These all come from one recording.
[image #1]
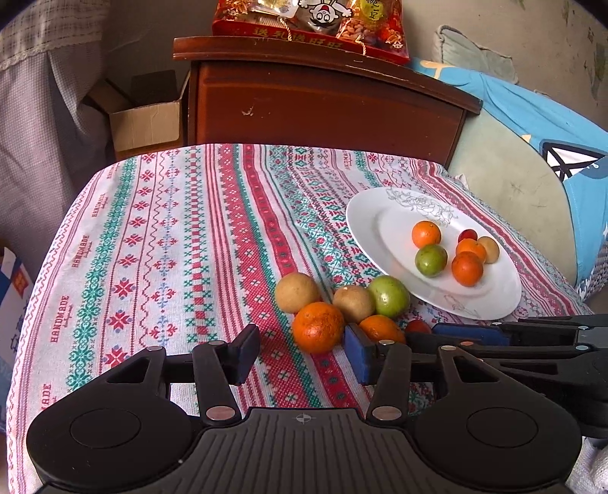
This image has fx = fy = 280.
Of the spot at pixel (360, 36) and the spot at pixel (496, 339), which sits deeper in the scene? the spot at pixel (360, 36)
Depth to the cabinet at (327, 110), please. 34 cm
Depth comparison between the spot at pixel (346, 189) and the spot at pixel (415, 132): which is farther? the spot at pixel (415, 132)
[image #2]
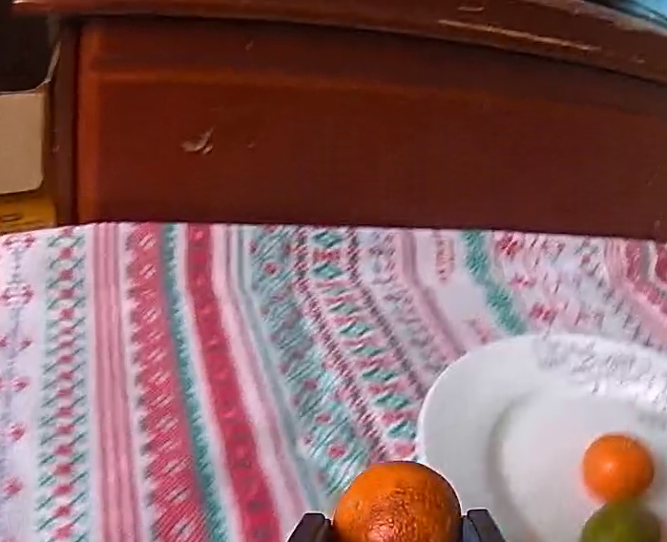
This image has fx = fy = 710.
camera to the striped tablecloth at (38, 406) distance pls 28 cm
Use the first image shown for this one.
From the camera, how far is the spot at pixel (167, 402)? 6 cm
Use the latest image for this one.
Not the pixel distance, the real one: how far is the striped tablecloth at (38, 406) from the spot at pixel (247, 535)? 11 cm
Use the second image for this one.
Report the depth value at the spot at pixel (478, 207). 43 cm
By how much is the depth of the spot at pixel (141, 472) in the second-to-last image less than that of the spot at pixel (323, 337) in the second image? 30 cm
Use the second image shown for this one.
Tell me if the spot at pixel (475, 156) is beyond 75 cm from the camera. nope
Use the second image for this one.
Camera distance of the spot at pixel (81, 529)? 22 cm
